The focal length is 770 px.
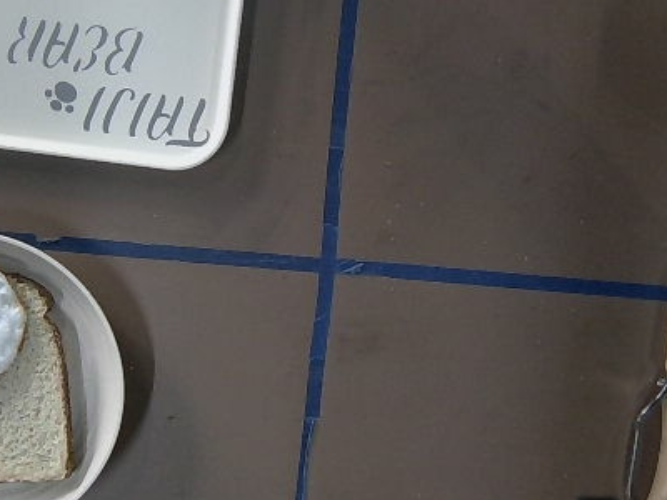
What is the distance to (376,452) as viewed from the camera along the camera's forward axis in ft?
1.699

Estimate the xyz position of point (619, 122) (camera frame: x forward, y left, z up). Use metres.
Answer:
(0.507, -0.183, 0.082)

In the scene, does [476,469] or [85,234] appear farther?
[476,469]

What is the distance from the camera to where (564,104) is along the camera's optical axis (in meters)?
0.503

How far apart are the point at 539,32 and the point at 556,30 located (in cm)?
1.1

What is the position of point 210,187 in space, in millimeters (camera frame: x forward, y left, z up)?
(493, 79, 40)

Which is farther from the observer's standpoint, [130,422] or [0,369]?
[130,422]

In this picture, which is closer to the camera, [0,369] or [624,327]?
[0,369]

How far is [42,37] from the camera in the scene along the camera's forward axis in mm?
476

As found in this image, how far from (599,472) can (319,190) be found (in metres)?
0.266

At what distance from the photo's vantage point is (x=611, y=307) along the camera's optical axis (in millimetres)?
519

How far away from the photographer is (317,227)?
0.500 metres

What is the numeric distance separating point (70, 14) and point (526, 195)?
0.314 metres

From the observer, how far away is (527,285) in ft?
1.685

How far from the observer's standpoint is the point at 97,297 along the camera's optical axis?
0.495m

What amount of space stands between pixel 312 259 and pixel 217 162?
88mm

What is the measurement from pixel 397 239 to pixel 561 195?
4.30 inches

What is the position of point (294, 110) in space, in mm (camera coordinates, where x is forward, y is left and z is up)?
(492, 25, 89)

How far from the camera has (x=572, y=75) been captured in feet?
1.646

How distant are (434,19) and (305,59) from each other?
85 millimetres

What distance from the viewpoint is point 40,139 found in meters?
0.482
